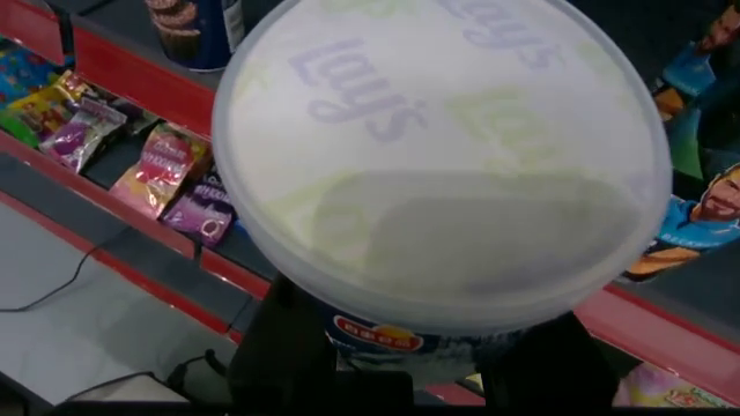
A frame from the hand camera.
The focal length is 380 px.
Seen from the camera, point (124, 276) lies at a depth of 109.0 cm.
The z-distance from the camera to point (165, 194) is 69.7 cm.
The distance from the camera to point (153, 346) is 103.3 cm.
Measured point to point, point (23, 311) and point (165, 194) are 73.1 cm apart.
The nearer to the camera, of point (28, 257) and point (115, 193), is point (115, 193).
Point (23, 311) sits 104.2 cm from the camera.
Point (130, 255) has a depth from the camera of 105.1 cm.
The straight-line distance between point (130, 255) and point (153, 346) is 25.4 cm.
